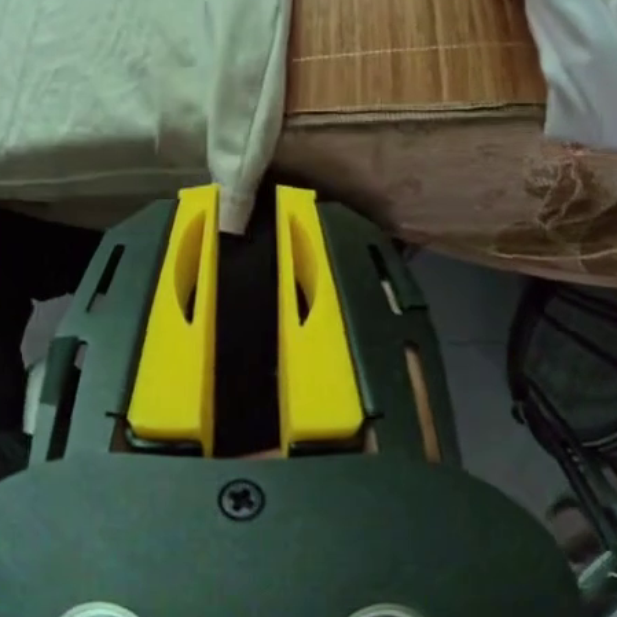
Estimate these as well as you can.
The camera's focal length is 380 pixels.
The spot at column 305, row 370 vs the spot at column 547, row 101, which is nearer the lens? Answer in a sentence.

In this photo, of the spot at column 305, row 370 and the spot at column 547, row 101, the one closer to the camera is the spot at column 305, row 370.

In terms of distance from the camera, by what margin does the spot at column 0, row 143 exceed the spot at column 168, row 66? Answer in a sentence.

The extra depth of the spot at column 0, row 143 over the spot at column 168, row 66 is 2.7 in.

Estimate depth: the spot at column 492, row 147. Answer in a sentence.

From the lens, the spot at column 492, row 147 is about 7.9 in away.

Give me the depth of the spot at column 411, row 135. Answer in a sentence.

The picture puts the spot at column 411, row 135 at a depth of 8.2 in.

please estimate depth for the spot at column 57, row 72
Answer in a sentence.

Along the camera's viewing axis, the spot at column 57, row 72 is 10.6 in out.

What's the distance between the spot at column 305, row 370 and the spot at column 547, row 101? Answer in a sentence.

In the real scene, the spot at column 305, row 370 and the spot at column 547, row 101 are separated by 7.7 in, point to point.

